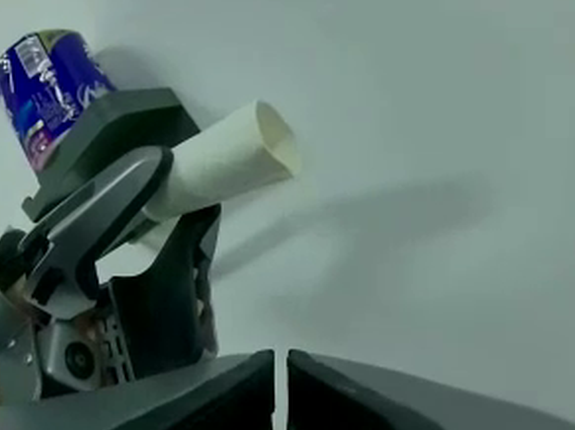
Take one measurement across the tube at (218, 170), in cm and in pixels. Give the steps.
True size ≈ 3.5 cm
Edges: (204, 130), (229, 201)
Size in the image = √((229 − 204)² + (201 − 130)²) = 75 px
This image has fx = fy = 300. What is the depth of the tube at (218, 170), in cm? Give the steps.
Distance = focal length × true size ÷ size in the image = 300 × 3.5 ÷ 75 = 14.0 cm
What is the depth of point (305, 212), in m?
0.276
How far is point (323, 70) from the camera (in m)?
0.227
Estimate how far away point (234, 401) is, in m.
0.080
